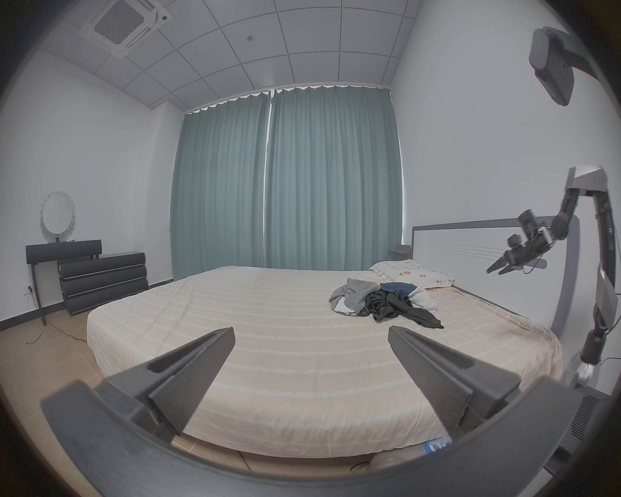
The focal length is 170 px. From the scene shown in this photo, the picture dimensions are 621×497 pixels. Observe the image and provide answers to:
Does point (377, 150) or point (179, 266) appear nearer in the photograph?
point (377, 150)

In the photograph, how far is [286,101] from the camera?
1856 mm

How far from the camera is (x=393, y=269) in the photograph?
1213mm

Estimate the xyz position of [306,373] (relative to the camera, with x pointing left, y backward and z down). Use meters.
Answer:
(0.009, -0.369, 0.320)

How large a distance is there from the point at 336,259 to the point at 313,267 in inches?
11.33

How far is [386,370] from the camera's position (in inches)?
14.18

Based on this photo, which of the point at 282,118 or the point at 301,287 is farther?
the point at 282,118

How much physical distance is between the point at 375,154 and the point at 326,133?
2.165ft

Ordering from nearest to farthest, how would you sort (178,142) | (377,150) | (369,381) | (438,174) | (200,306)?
(369,381) → (200,306) → (438,174) → (377,150) → (178,142)

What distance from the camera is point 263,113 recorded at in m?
1.896

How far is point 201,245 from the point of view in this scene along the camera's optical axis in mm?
2111

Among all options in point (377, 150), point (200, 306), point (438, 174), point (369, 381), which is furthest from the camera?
point (377, 150)

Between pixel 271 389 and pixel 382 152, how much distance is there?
234.5cm

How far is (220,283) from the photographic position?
3.567 feet

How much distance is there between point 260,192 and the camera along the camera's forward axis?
198.9 centimetres

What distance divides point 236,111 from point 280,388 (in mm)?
3027

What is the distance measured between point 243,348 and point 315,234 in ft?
5.294

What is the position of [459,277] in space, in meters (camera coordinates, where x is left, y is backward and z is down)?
(-0.971, -0.858, 0.187)

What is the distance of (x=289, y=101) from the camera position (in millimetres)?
1851

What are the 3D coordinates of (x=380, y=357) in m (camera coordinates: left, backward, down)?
(-0.208, -0.419, 0.319)

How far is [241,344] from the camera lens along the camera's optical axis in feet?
1.554

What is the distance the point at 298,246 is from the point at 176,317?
153.7 centimetres

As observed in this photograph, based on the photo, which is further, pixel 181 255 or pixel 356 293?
pixel 181 255
